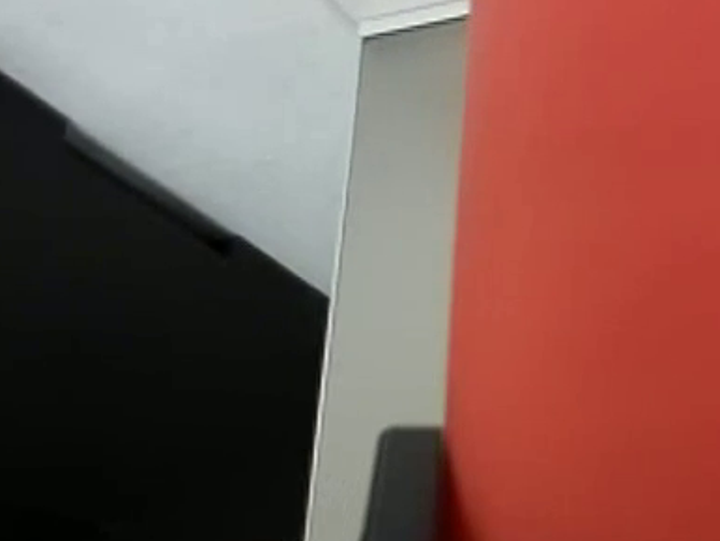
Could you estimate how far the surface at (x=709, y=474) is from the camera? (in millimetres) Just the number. 128
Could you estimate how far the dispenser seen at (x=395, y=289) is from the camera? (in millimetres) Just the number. 326
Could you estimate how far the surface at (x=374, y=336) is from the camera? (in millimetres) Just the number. 324
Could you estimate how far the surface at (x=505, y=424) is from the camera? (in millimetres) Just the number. 140
